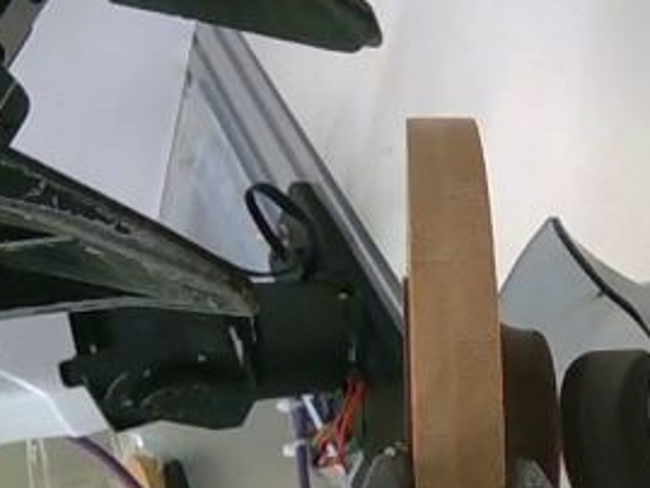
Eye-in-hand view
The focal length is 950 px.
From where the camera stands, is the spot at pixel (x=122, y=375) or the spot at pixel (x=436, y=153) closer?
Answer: the spot at pixel (x=436, y=153)
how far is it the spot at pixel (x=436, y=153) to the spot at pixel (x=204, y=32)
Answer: 24.0 inches
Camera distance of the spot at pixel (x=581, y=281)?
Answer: 7.2 inches
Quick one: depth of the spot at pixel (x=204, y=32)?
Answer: 28.9 inches
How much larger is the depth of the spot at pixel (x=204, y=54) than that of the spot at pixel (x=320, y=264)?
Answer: 7.0 inches
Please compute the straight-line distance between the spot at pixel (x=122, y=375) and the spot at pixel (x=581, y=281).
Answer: 11.9 inches
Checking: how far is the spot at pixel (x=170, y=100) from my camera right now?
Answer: 31.0 inches
